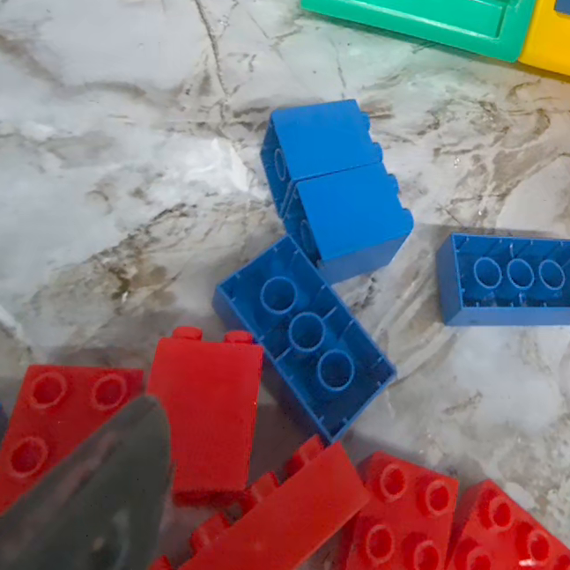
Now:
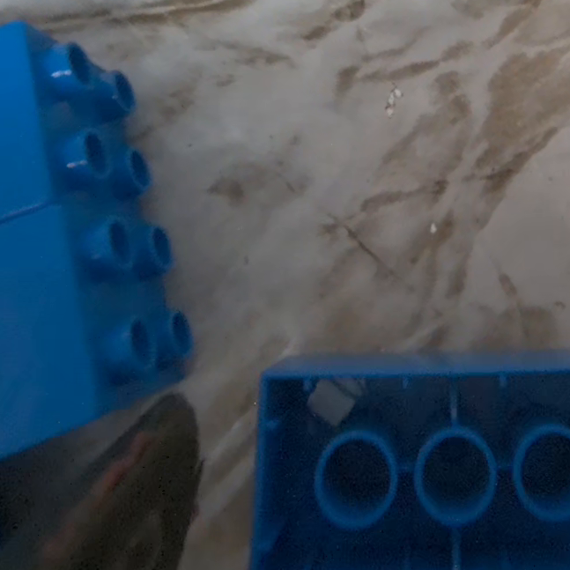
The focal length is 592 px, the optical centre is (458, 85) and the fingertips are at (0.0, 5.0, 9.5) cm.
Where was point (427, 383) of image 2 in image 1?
[506, 242]
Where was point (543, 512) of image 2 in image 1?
[551, 288]
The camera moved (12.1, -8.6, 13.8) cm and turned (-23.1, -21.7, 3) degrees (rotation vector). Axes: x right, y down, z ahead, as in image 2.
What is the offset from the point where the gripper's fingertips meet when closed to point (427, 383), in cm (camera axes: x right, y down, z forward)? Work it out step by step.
In image 1: (506, 242)
Lens distortion: small
Without the rotation = (506, 242) rotated by (23.1, 21.7, -3) degrees = (752, -9)
Shift in y = -9 - 383 = -392 px
Pixels from centre = -9 - 85 = -94 px
Depth = (focal length * move down - pixels from centre * move ahead) / shift = (592 * (-8.6) - (-94) * 13.8) / (-392) = (-5091.2 - (-1297.2)) / (-392) = -3794 / (-392) = 9.7 cm
Right of the camera ≈ -0.5 cm
Down from the camera ≈ 4.6 cm
Offset = (right, down, depth) - fingertips = (-0.5, 4.6, 9.7) - (0.0, 5.0, 9.5) = (-0.5, -0.4, 0.2) cm
Would closing now pinch that exact spot? yes
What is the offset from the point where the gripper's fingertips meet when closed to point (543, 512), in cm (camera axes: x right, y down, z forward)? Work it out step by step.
In image 1: (551, 288)
Lens distortion: small
Without the rotation = (551, 288) rotated by (23.1, 21.7, -3) degrees = (804, 38)
Shift in y = 38 - 512 = -474 px
Pixels from centre = 38 - 85 = -47 px
Depth = (focal length * move down - pixels from centre * move ahead) / shift = (592 * (-8.6) - (-47) * 13.8) / (-474) = (-5091.2 - (-648.6)) / (-474) = -4442.6 / (-474) = 9.4 cm
Right of the camera ≈ 1.3 cm
Down from the camera ≈ 6.3 cm
Offset = (right, down, depth) - fingertips = (1.3, 6.3, 9.4) - (0.0, 5.0, 9.5) = (1.3, 1.3, -0.1) cm
Would closing now pinch that exact spot? maybe
